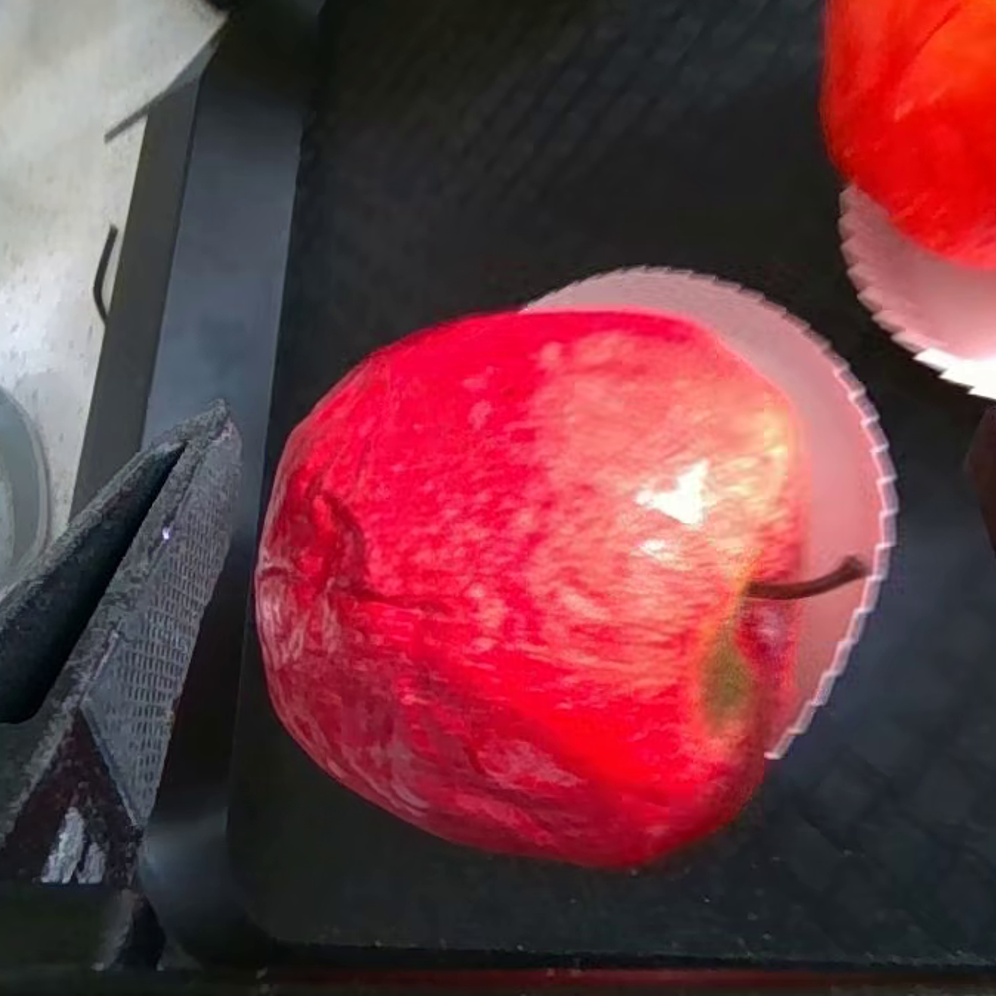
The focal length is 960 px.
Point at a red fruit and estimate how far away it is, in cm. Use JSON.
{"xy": [537, 495], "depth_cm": 11.0}
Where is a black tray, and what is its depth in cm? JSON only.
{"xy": [498, 114], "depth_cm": 25.3}
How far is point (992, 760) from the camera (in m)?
0.144
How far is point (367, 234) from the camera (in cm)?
26.5
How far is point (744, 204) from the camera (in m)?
0.202
